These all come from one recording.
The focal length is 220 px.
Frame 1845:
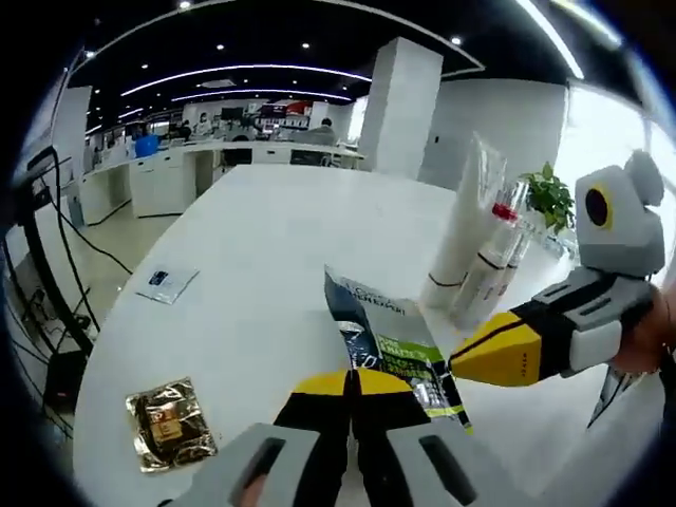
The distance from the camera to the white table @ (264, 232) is 31.8 centimeters.
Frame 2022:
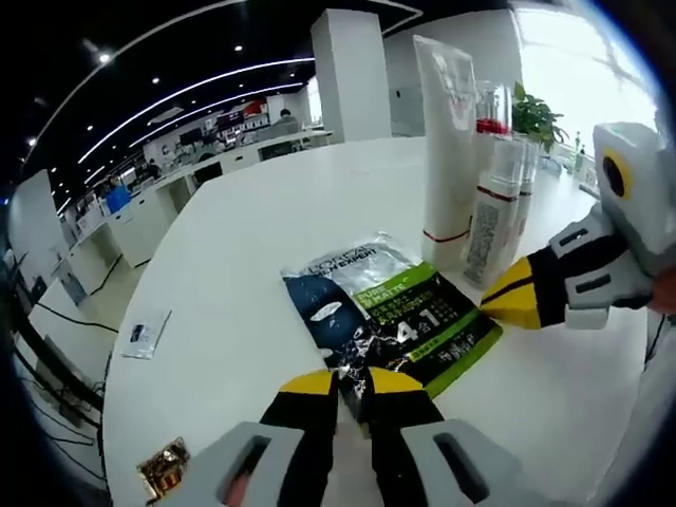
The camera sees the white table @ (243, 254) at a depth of 24.1 centimeters.
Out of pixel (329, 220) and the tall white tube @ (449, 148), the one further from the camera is pixel (329, 220).
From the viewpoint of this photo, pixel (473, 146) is 12.0 centimeters away.
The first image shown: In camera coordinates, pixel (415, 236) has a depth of 41.2 centimeters.
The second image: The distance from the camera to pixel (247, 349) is 14.2 centimeters.
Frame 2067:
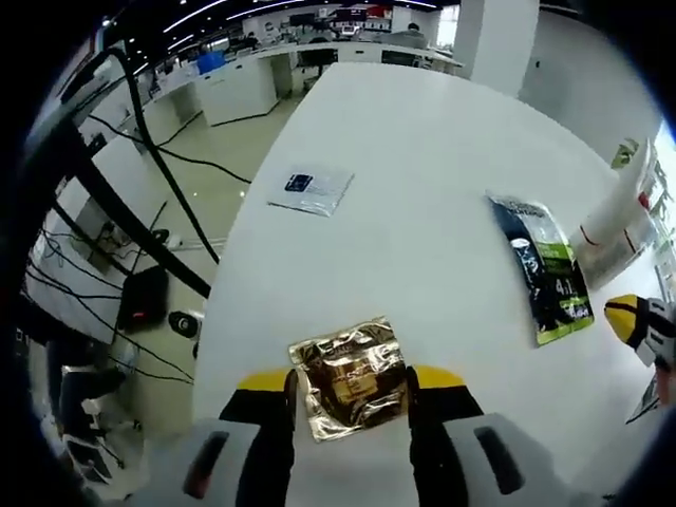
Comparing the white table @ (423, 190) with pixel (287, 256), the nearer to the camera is pixel (287, 256).
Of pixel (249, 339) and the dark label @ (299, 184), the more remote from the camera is the dark label @ (299, 184).
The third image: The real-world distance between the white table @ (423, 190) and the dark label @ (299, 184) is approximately 11.4 centimeters.
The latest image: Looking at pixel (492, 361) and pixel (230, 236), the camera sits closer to pixel (492, 361).
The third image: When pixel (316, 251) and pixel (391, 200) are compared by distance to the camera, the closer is pixel (316, 251).
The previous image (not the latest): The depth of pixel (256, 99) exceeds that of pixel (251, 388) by 354.8 centimeters.
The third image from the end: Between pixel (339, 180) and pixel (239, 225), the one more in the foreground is pixel (239, 225).
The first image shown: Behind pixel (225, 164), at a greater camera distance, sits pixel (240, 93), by 99.4 centimeters.
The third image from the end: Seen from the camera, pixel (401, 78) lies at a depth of 186.7 centimeters.
